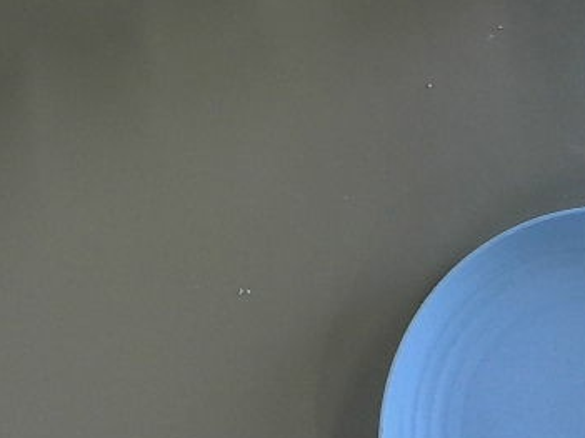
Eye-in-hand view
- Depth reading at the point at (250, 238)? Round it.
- 39 cm from the camera.
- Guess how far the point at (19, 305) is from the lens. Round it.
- The point at (19, 305) sits about 38 cm away.
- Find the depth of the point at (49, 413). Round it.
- 38 cm, roughly.
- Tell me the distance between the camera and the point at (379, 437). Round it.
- Looks like 37 cm.
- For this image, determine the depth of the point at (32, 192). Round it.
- The depth is 39 cm.
